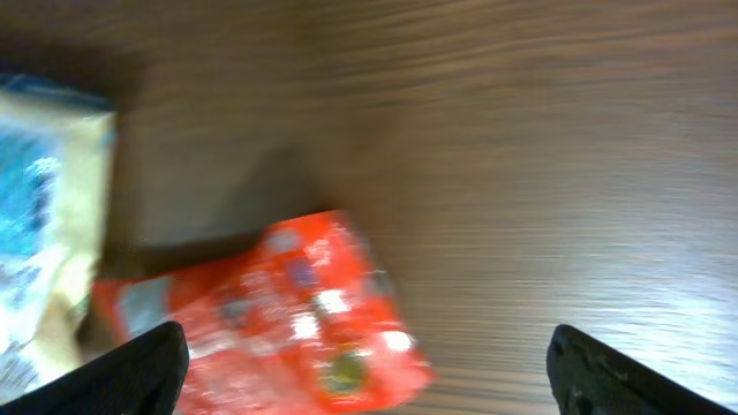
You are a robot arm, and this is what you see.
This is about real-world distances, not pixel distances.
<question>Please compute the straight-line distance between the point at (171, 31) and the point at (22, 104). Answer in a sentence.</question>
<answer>A string stretched from the point at (171, 31) to the point at (22, 104) would measure 8.0 centimeters.</answer>
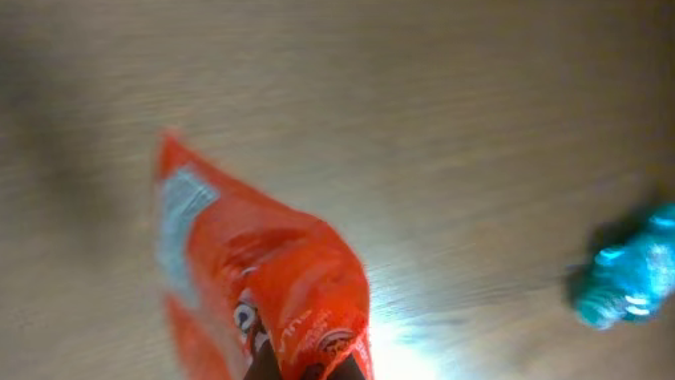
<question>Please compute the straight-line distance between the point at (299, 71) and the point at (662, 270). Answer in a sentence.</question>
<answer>A string stretched from the point at (299, 71) to the point at (662, 270) would measure 41.1 centimeters.</answer>
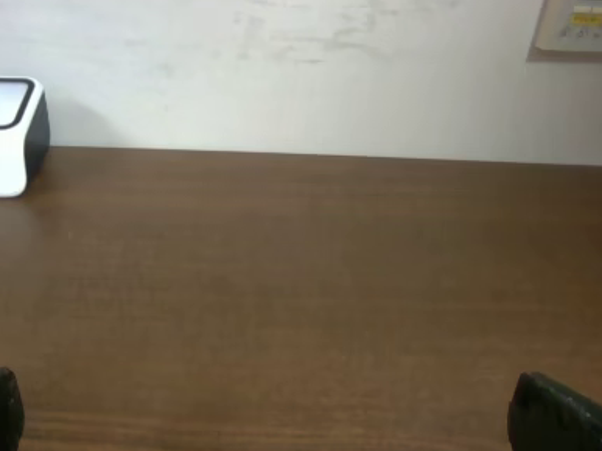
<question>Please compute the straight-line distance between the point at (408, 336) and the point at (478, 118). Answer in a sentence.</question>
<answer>A string stretched from the point at (408, 336) to the point at (478, 118) would measure 36.2 centimeters.</answer>
